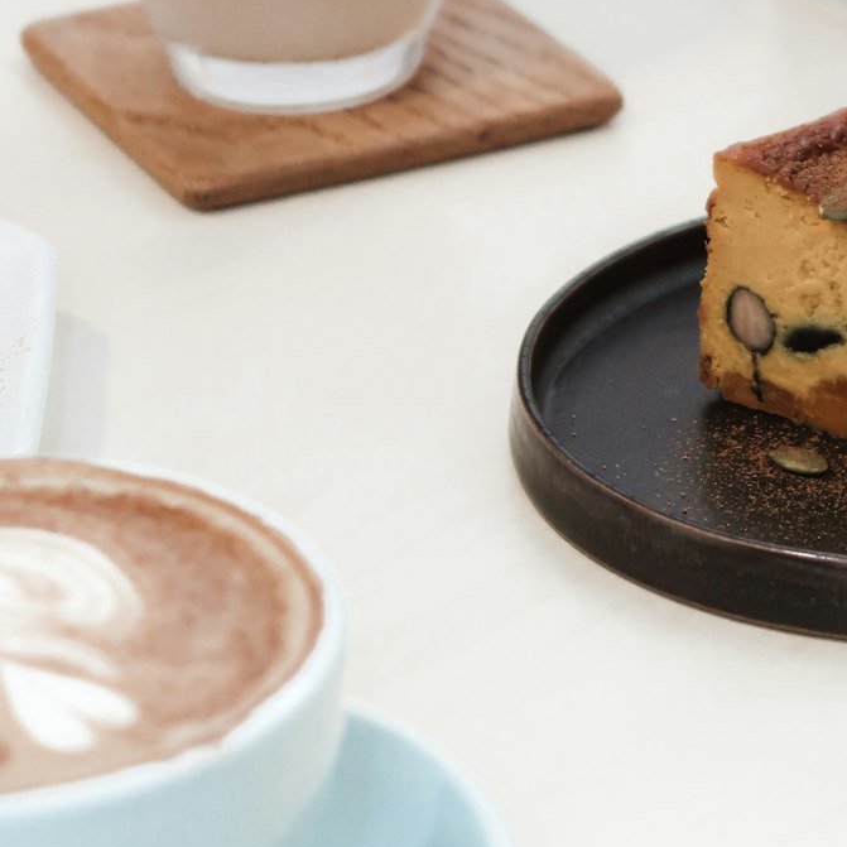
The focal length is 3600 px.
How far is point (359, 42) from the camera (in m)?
0.732
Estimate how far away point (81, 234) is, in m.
0.693
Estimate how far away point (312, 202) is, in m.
0.706
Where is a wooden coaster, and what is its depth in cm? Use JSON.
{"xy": [323, 148], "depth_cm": 71.3}
